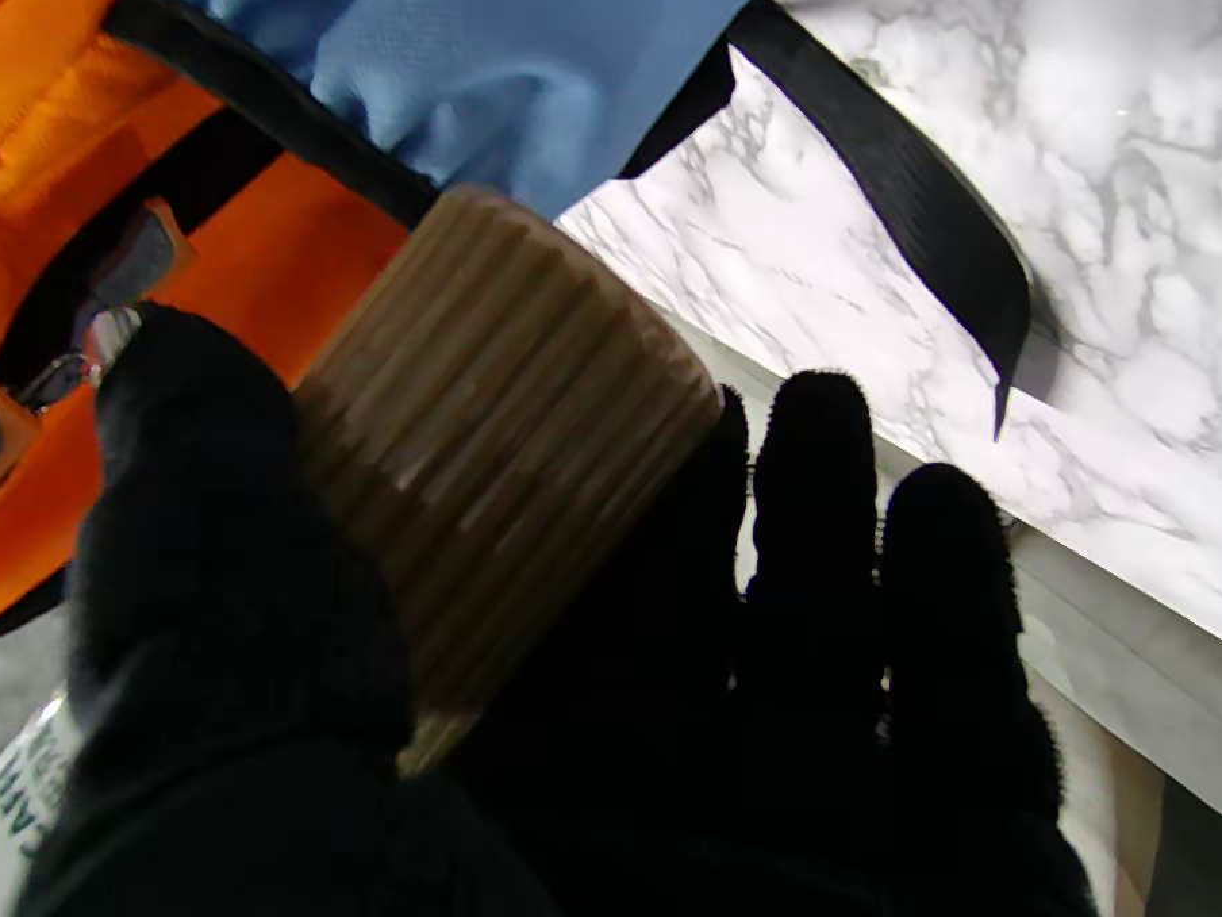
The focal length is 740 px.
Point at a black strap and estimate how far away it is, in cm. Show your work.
Position in the image: (942, 229)
Edge pixels: (780, 6), (1018, 358)
Apparent size = √((1018 − 780)² + (358 − 6)²) = 425 px
Real size ≈ 13.6 cm
Distance from the camera = focal length × real size ÷ apparent size = 740 × 13.6 ÷ 425 = 23.7 cm
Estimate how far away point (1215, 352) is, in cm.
20.7
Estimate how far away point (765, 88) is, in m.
0.25
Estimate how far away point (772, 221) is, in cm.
32.0
